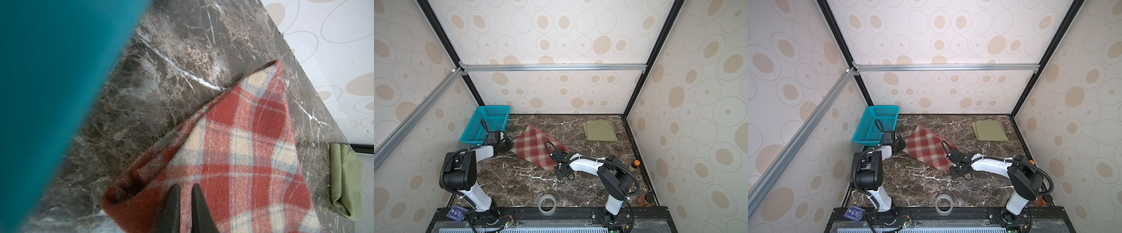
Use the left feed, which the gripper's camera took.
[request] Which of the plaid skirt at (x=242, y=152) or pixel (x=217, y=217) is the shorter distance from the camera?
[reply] pixel (x=217, y=217)
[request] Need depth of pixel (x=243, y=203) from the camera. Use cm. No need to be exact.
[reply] approximately 16 centimetres
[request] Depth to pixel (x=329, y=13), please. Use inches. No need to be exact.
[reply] approximately 10 inches
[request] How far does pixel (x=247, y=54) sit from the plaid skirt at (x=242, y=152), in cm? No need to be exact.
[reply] approximately 15 centimetres
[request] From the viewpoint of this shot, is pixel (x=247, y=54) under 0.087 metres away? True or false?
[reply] false
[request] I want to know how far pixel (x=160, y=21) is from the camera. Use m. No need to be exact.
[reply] approximately 0.13 metres
